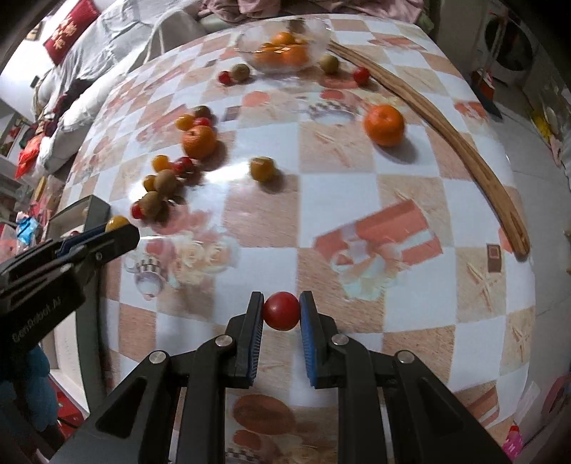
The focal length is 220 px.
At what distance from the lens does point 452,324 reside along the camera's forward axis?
0.124 meters

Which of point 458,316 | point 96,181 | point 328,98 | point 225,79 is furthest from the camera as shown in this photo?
point 96,181

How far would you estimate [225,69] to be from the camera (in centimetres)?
25.0

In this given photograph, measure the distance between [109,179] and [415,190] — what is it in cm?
38.5

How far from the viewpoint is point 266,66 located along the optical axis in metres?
0.206

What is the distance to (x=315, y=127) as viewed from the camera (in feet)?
0.619

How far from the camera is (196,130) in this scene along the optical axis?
0.599 ft

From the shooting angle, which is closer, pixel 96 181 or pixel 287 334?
pixel 287 334

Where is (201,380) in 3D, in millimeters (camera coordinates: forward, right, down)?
(54, -24, 41)

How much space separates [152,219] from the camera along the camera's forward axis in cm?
20.5

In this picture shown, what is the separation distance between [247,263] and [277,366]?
0.084 m

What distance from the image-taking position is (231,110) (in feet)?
0.715

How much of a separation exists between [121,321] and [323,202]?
24.3 cm

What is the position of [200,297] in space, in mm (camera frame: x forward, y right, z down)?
(173, -67, 46)

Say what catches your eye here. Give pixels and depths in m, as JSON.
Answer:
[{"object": "red tomato", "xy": [281, 311], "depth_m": 0.106}, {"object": "yellow tomato", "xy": [117, 223], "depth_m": 0.124}]

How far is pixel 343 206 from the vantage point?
166 mm

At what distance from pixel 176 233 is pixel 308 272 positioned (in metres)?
0.128

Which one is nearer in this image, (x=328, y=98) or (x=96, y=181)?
(x=328, y=98)
